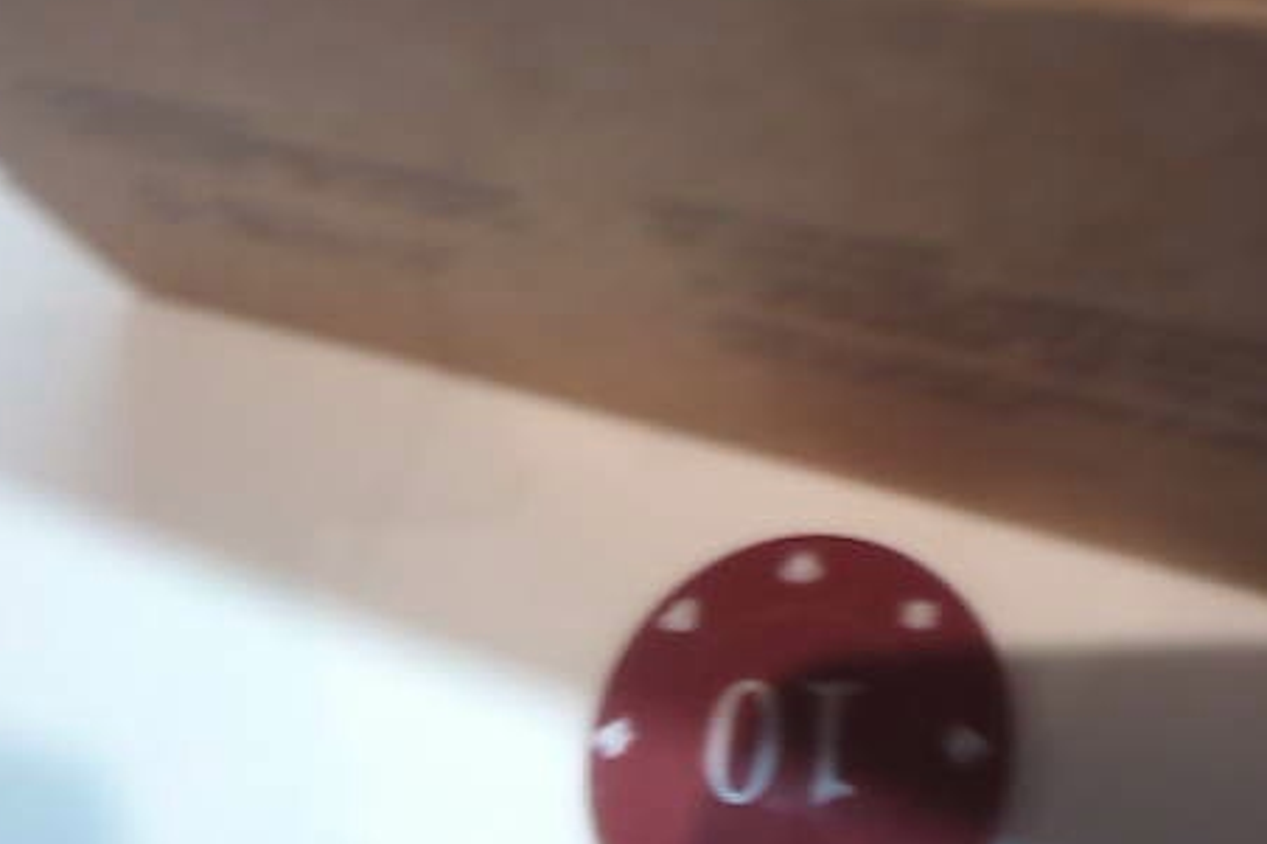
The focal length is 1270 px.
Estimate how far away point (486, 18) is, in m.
0.075
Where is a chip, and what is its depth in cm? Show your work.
Location: (800, 752)
Opposite edges: (613, 673), (996, 832)
Size in the image = sqrt((996 - 613)**2 + (832 - 673)**2) = 415 px
Actual size ~ 3.8 cm
Distance = focal length * actual size / size in the image = 1270 * 3.8 / 415 = 11.6 cm
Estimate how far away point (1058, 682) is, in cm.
10.8
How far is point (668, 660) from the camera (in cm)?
11.9
